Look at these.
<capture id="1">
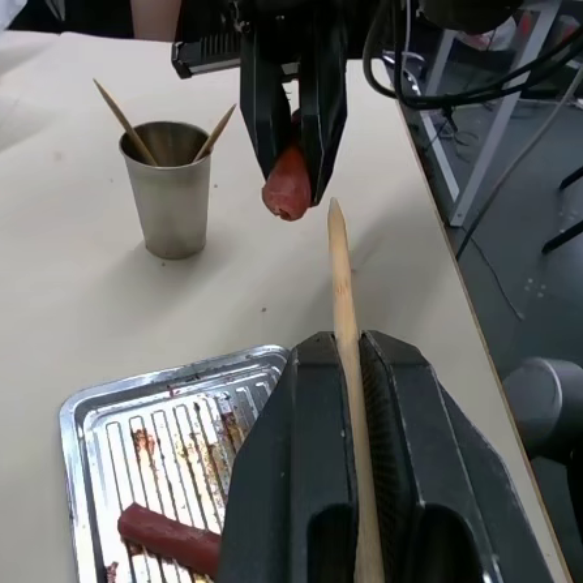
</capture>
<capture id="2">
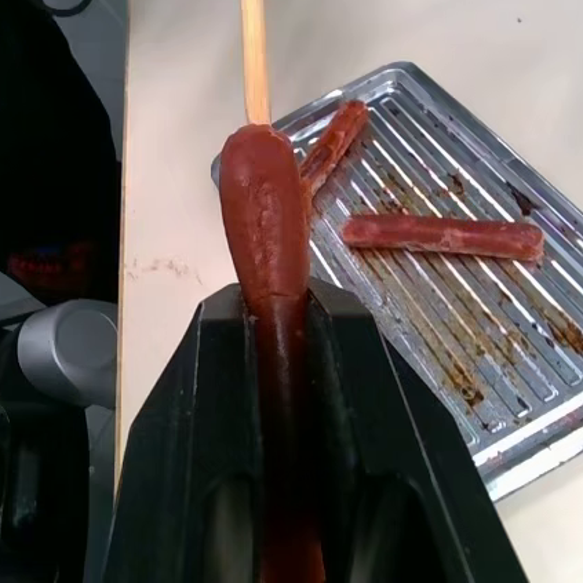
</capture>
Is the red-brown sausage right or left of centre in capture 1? Left.
